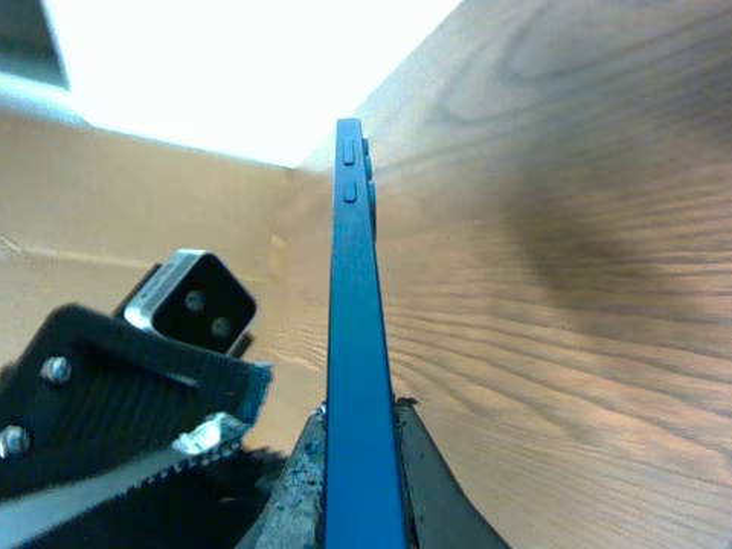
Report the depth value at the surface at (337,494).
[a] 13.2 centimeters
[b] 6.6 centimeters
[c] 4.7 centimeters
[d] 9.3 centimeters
b
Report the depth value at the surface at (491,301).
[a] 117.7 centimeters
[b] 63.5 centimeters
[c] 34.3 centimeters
c
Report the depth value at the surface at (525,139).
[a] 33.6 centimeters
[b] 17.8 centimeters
a
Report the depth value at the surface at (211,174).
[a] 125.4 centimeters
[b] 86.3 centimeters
b
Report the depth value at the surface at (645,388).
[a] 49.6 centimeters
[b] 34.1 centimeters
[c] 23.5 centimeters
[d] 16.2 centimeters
c
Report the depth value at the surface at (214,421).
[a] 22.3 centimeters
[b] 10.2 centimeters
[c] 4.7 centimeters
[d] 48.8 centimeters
b
